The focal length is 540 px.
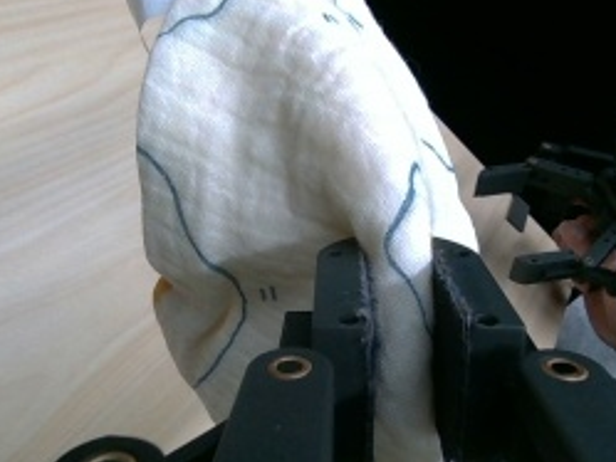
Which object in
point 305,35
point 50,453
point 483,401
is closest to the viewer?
point 483,401

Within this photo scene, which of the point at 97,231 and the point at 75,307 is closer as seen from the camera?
the point at 75,307

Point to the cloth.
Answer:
(280,139)

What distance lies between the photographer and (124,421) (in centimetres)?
23.6

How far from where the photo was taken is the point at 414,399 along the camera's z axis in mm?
82

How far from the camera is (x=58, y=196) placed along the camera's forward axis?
276mm

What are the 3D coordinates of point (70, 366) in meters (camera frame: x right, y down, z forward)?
(-0.102, 0.059, 0.237)

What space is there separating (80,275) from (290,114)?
0.667 feet

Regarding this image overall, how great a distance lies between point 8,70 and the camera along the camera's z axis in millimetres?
298

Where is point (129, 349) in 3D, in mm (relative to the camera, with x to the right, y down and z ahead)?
(-82, 55, 253)

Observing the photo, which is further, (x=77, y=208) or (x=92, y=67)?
(x=92, y=67)

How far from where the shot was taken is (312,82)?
3.53 inches

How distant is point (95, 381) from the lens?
23.8cm

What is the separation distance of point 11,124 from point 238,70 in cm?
23.4

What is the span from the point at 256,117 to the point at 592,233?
1.178 feet

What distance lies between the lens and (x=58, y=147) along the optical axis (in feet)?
0.952

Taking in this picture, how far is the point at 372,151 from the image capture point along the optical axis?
0.086m
